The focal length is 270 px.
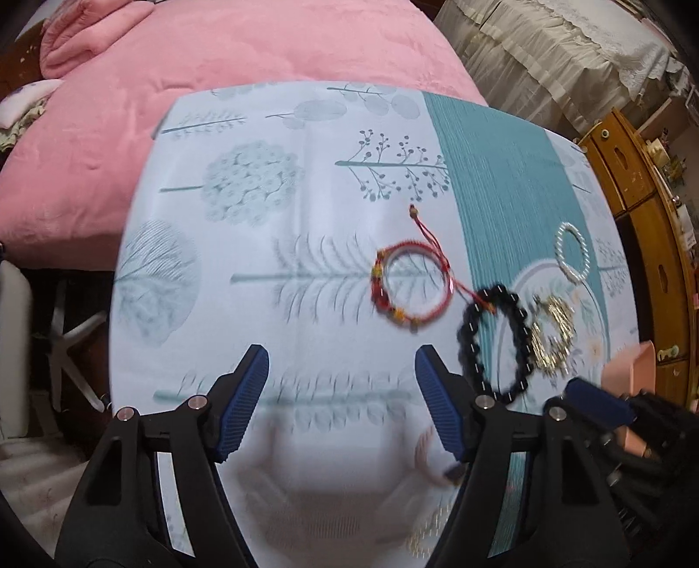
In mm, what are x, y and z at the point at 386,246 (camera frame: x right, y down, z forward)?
(31, -21, 190)

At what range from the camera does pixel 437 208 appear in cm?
20.6

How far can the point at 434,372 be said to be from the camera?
0.283 feet

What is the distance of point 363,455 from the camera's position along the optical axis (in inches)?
5.72

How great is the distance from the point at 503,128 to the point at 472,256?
21.6 cm

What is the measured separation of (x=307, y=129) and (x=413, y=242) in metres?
0.138

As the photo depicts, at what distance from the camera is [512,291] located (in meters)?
0.193

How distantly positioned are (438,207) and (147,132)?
1.687 feet

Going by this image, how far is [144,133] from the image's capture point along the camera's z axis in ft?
1.150

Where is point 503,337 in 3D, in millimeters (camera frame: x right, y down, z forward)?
(127, 49, 180)

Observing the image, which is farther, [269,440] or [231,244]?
[231,244]

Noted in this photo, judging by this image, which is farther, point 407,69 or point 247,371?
point 407,69

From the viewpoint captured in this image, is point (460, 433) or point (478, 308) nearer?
point (460, 433)

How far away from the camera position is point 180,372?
14.6 centimetres

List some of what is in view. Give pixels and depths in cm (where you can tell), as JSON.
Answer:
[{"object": "black bead bracelet", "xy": [493, 343]}, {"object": "tablecloth", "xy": [271, 184], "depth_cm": 19.5}, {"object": "red cord bracelet", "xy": [408, 286]}]

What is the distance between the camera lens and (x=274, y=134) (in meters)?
0.211

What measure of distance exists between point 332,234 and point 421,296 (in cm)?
7.6

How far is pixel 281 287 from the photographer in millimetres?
172
